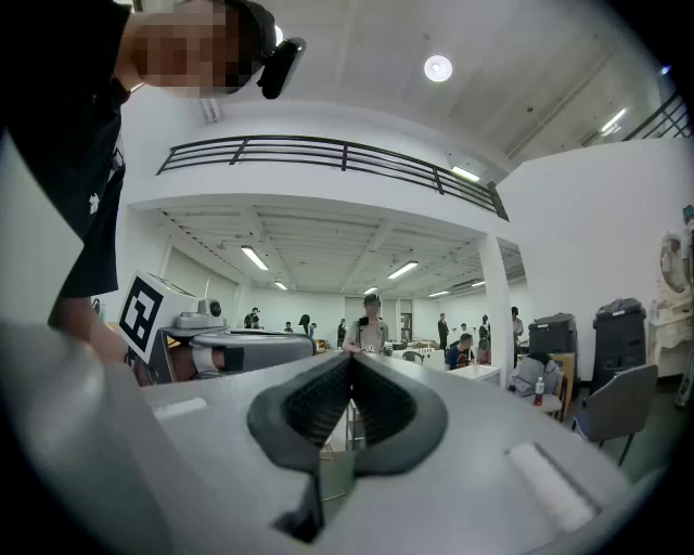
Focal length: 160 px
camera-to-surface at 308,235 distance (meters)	2.7
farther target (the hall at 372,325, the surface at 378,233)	surface at 378,233
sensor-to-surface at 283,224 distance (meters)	2.4
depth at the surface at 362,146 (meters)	2.1
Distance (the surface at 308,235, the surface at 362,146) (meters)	1.7
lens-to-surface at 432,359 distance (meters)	4.1
